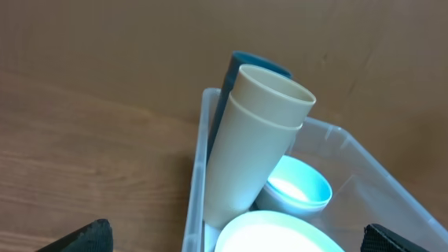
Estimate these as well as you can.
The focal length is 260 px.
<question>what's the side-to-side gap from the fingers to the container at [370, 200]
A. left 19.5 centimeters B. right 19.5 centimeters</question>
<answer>B. right 19.5 centimeters</answer>
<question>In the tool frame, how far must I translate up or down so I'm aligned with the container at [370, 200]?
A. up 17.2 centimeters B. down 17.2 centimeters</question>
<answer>B. down 17.2 centimeters</answer>
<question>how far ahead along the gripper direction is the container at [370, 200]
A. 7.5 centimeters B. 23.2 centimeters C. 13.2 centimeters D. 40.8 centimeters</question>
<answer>B. 23.2 centimeters</answer>
